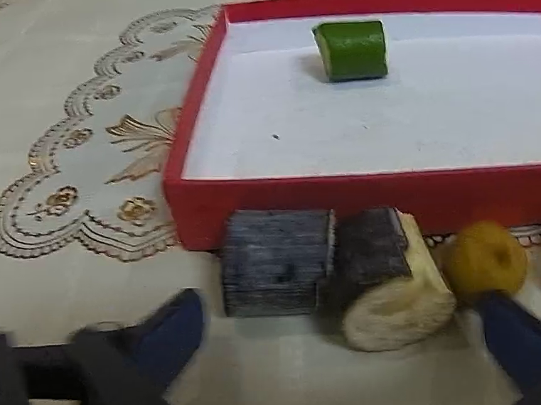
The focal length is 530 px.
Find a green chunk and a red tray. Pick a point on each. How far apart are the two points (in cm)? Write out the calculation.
Green chunk: pixel (352, 51), depth ≈ 27.8 cm
Red tray: pixel (490, 195), depth ≈ 18.6 cm
Gap in the image plane ≈ 8.6 cm
Depth gap = 27.8 − 18.6 = 9.2 cm
Distance = √(gap in the image plane² + depth gap²) = √(8.6² + 9.2²) = 12.6 cm
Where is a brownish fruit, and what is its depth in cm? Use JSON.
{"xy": [487, 266], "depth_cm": 16.2}
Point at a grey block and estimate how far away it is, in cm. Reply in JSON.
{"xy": [277, 263], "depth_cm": 15.7}
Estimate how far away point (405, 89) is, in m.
0.287
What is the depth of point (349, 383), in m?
0.152
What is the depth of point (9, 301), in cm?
17.6
